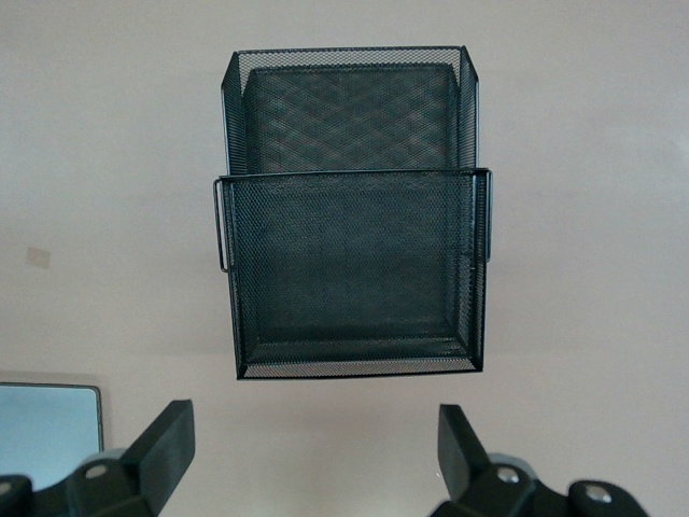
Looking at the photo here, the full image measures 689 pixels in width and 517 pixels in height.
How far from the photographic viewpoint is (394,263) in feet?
1.78

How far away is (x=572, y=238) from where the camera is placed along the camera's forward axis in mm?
545

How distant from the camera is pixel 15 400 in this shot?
1.865ft

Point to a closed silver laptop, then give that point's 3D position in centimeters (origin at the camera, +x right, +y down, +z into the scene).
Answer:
[48, 431], at (-41.7, 23.9, 57.7)

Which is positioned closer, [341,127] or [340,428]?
[341,127]

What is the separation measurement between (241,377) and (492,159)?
1.296 ft

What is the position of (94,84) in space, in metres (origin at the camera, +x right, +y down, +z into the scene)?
(-0.310, -0.215, 0.506)

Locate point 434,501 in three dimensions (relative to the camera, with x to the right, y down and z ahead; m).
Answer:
(0.127, 0.352, 0.603)

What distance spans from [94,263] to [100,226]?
1.96 inches

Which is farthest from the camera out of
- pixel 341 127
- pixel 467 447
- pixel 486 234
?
pixel 341 127

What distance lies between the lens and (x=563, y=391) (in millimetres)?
580

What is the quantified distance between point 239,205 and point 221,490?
1.444 feet

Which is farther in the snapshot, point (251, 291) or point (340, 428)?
point (340, 428)

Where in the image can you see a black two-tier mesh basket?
(355,269)

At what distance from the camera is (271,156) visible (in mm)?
521

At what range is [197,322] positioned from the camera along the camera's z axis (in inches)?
21.94

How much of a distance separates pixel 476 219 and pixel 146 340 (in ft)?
1.48

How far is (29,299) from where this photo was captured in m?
0.55

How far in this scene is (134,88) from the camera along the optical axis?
1.665ft
